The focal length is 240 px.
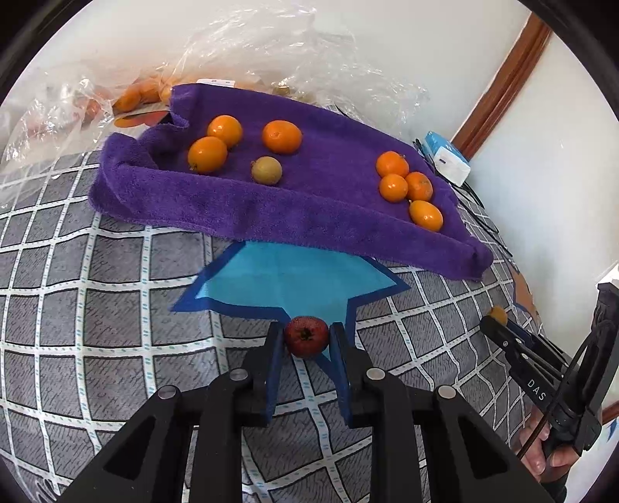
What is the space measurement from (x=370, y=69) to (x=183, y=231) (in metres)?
0.385

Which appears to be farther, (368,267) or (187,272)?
(368,267)

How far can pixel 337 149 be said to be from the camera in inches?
10.73

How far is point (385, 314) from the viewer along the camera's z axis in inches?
6.58

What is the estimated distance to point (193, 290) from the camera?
0.125 metres

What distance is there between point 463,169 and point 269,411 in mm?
535

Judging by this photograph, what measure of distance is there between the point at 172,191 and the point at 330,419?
158mm

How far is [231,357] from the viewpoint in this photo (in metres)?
0.113

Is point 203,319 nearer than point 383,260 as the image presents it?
Yes

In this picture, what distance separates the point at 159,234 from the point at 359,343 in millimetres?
149

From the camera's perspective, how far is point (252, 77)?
25.0 cm

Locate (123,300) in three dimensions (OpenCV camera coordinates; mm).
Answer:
(-103, 18, 105)

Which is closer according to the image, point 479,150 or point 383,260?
point 383,260

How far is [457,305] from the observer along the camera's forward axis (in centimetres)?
20.2

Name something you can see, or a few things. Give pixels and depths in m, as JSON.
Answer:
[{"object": "purple towel", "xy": [333, 205], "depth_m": 0.151}, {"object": "small red fruit", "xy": [306, 336], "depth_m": 0.113}]

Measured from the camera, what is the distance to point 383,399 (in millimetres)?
64

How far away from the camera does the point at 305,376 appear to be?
0.397 feet

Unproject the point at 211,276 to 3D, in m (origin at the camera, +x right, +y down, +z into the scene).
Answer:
(-0.056, 0.005, 0.133)
